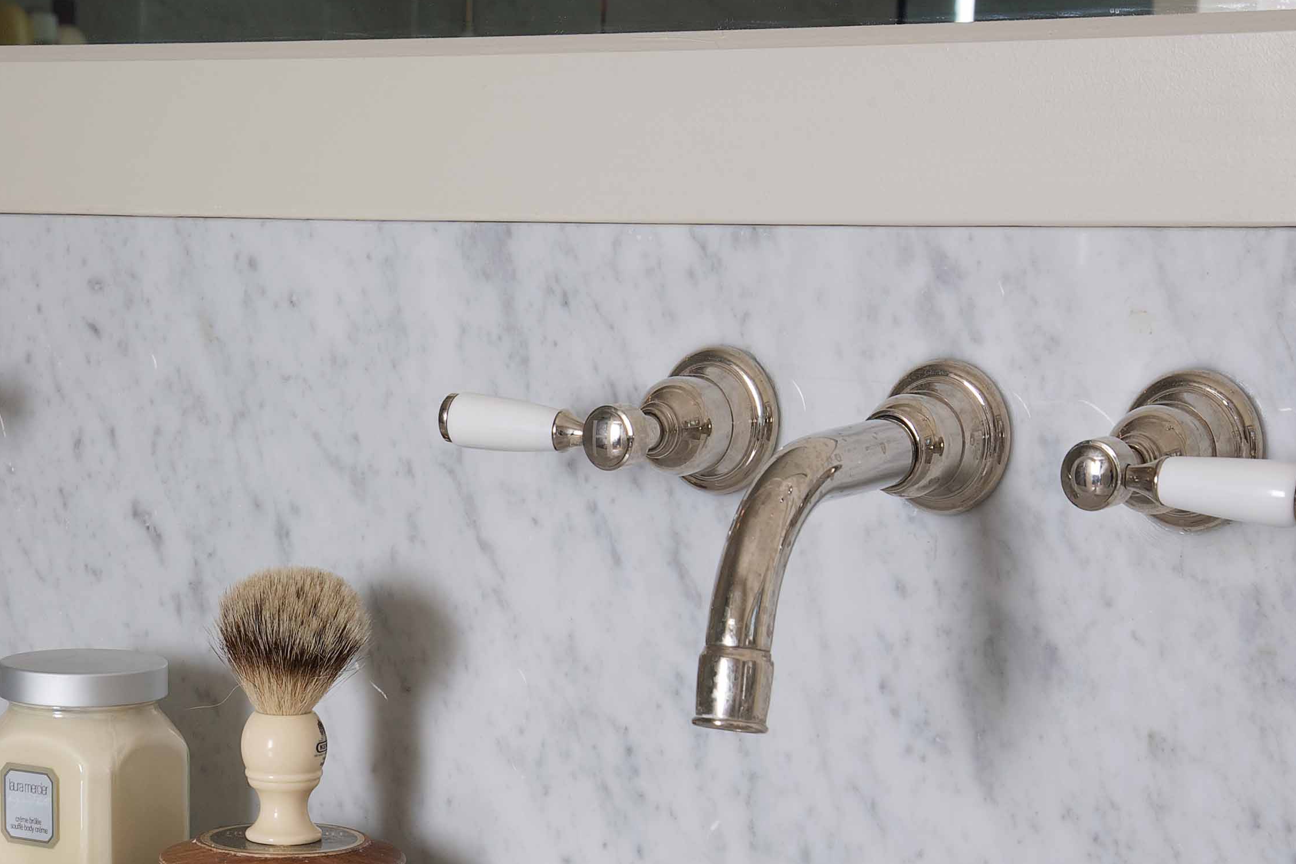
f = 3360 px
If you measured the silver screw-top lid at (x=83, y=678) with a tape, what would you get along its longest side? 6 centimeters
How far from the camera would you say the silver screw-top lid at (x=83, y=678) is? 130 centimeters
